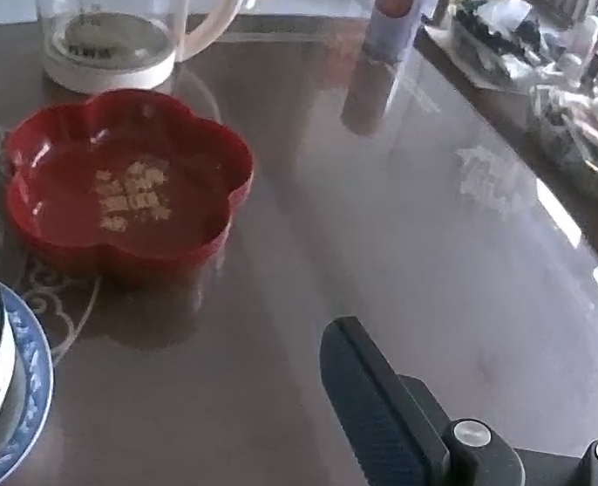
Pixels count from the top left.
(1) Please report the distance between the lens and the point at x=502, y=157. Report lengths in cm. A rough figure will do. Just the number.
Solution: 60
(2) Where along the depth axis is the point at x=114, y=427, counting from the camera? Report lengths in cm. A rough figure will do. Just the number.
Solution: 29
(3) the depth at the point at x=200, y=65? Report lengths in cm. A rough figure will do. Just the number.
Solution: 57
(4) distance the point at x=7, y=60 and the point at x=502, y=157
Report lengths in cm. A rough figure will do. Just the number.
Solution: 57
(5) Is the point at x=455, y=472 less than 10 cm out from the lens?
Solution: Yep.
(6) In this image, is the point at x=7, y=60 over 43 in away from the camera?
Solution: Nope.
